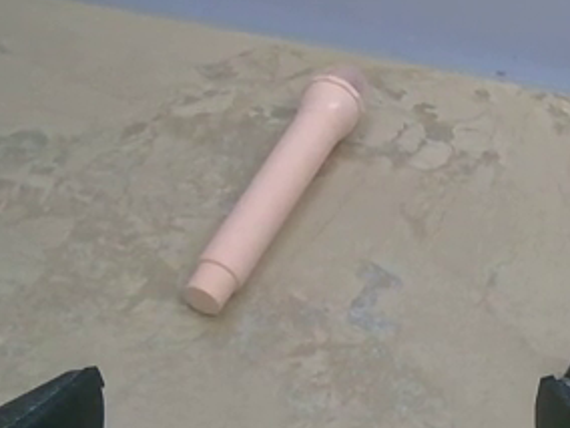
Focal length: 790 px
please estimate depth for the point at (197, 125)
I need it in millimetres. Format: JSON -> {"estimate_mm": 593}
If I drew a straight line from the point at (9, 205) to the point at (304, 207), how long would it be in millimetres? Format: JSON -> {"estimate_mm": 191}
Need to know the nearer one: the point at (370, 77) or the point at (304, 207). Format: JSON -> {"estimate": "point at (304, 207)"}
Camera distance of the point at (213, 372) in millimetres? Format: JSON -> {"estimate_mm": 452}
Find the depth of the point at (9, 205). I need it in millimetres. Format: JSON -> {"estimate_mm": 516}
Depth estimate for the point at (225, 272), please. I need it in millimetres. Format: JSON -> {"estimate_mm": 470}
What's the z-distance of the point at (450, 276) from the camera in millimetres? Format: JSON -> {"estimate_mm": 525}
